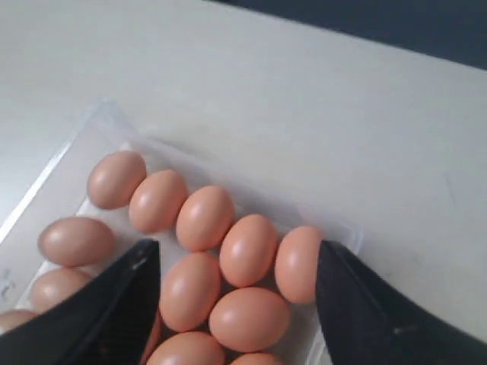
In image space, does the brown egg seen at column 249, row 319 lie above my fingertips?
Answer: no
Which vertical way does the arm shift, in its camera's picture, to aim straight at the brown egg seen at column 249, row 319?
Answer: down
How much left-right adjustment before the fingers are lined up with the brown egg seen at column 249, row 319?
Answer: right 0.2 inches
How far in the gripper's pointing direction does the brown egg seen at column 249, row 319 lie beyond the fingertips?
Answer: around 3.7 inches
